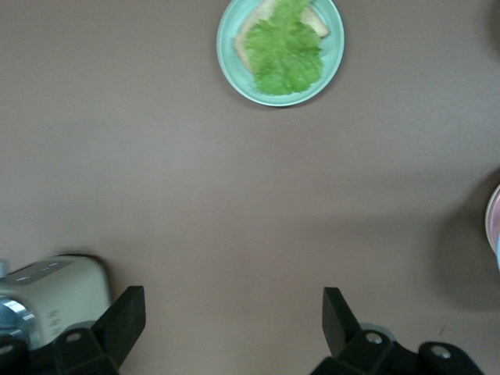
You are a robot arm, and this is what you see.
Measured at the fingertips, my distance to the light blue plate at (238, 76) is 42.5 cm.
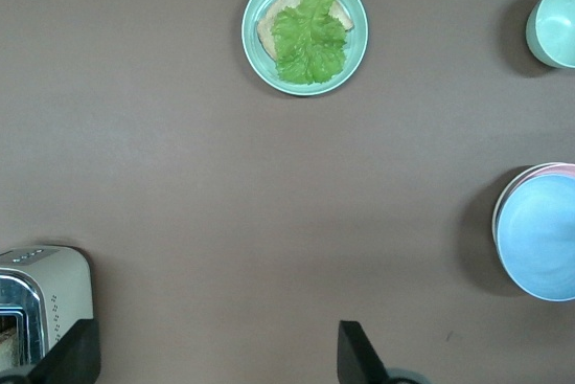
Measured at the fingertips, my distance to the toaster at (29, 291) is 42.3 cm.
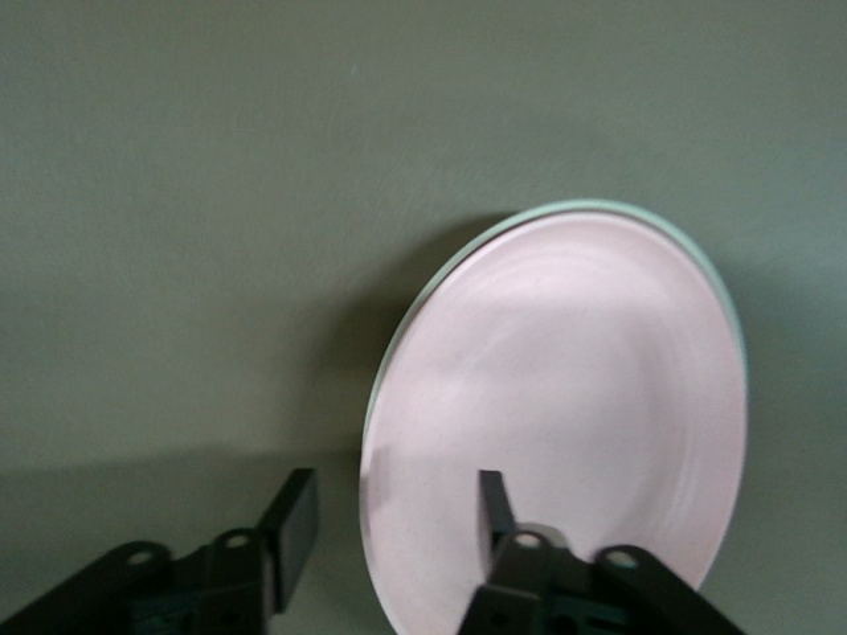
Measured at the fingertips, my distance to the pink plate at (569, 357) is 10.4 cm.
